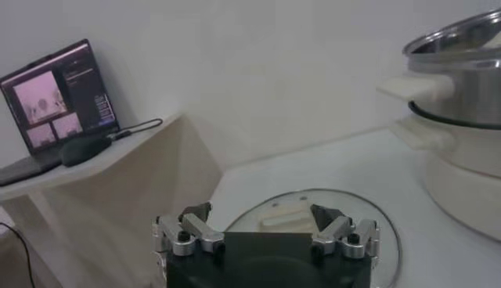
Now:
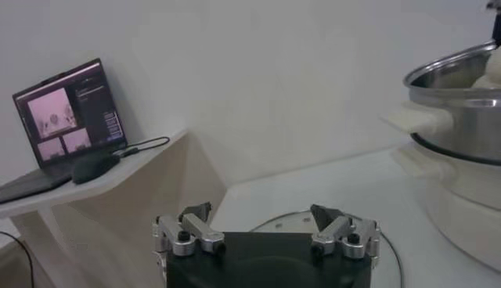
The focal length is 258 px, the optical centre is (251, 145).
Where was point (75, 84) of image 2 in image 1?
[63, 67]
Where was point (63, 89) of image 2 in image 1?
[50, 72]
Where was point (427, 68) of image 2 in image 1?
[427, 39]
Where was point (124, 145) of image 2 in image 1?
[116, 129]
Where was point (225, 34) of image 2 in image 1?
[217, 11]
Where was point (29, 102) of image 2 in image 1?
[15, 87]
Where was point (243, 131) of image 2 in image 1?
[237, 113]
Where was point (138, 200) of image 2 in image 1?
[133, 186]
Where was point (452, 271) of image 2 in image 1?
[448, 242]
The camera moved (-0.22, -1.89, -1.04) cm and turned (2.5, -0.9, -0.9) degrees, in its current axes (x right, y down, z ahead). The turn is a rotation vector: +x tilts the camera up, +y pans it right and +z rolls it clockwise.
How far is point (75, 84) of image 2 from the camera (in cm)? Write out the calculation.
Same point in image 1: (63, 67)
Lens distortion: small
With the camera's turn undone = (63, 67) rotated by (-2.5, 0.9, 0.9) degrees = (73, 77)
Parallax in y = 77 − 84 = -7 px, too small to triangulate
Estimated depth ≈ 73.8 cm
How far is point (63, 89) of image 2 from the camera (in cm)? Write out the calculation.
Same point in image 1: (50, 72)
Lens distortion: small
With the camera's turn undone = (50, 72) rotated by (-2.5, 0.9, 0.9) degrees = (60, 82)
Parallax in y = 82 − 89 = -7 px, too small to triangulate
Estimated depth ≈ 75.2 cm
